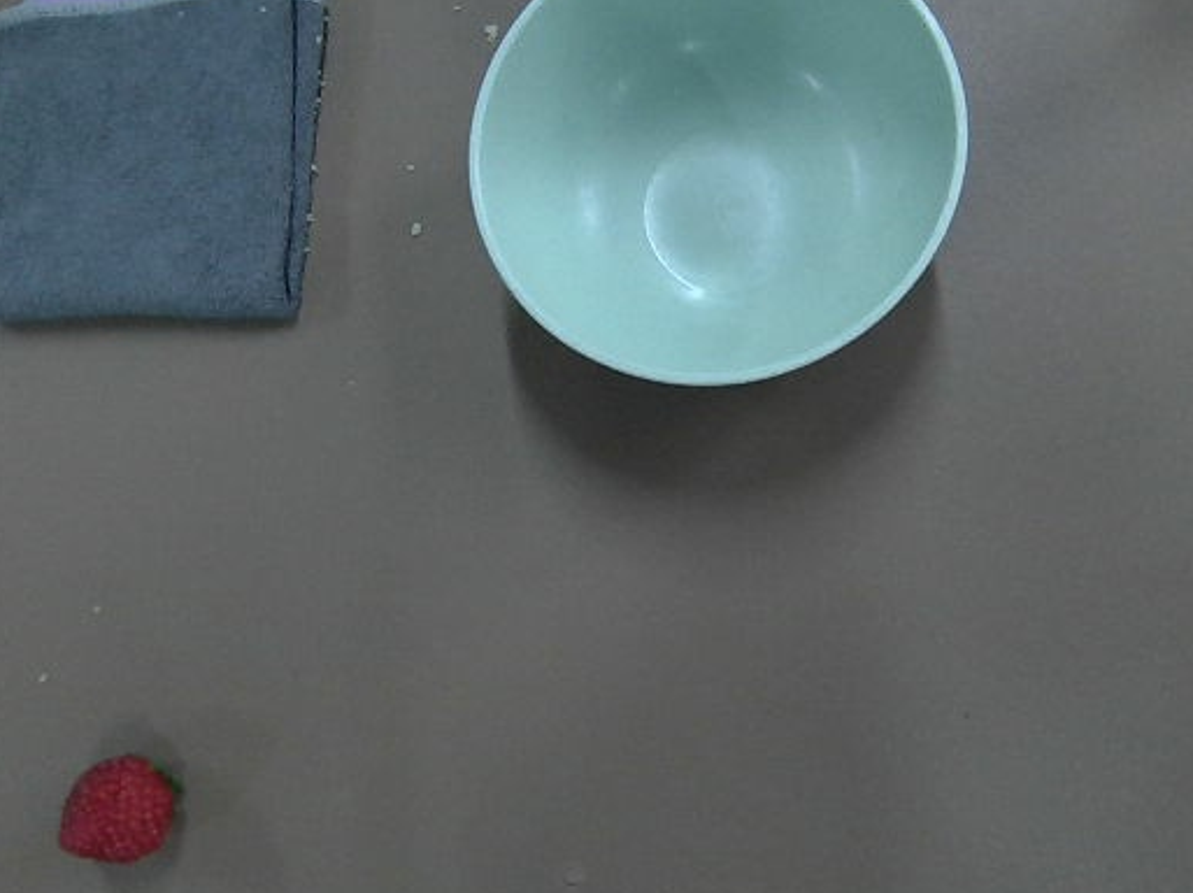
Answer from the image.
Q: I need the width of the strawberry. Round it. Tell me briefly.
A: About 0.03 m, judging by the image.
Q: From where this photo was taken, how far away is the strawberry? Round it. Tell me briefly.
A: Roughly 0.32 m.
